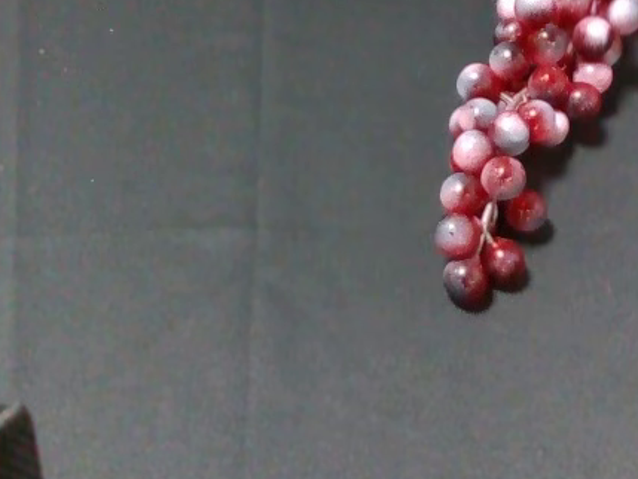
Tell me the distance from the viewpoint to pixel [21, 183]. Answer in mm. 421
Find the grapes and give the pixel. [542, 82]
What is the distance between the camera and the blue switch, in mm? not in frame
